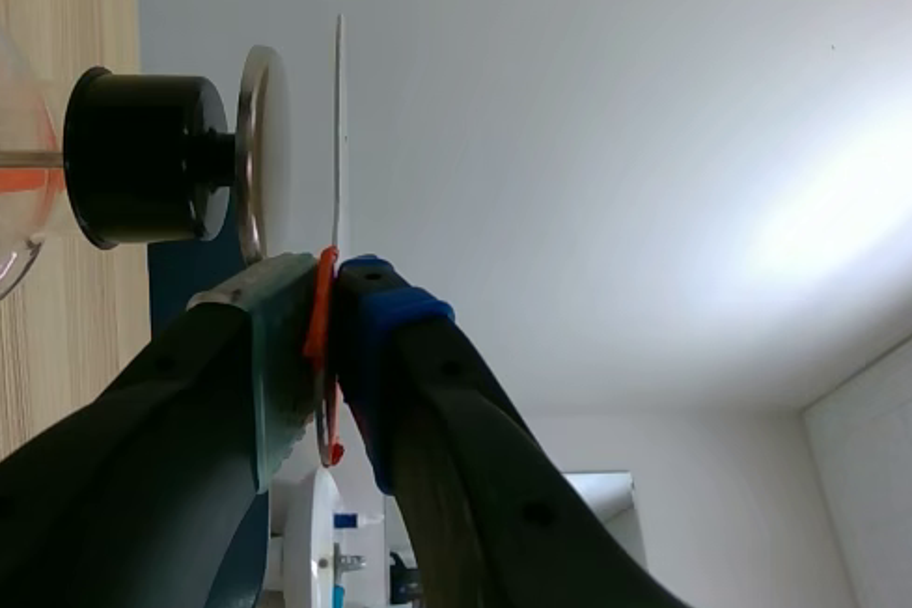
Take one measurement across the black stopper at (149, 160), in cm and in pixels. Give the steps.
Physical size ≈ 3.5 cm
Edge pixels: (149, 75), (149, 241)
Size in pixels = 241 - 75 = 166 px
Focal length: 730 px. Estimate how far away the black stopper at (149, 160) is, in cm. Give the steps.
Distance from the camera = focal length × physical size / size in pixels = 730 × 3.5 / 166 = 15.4 cm
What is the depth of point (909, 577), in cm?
218.1
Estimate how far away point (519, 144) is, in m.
1.446
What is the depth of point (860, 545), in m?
2.408
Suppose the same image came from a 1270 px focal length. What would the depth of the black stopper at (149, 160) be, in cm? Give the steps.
Distance from the camera = focal length × physical size / size in pixels = 1270 × 3.5 / 166 = 26.8 cm
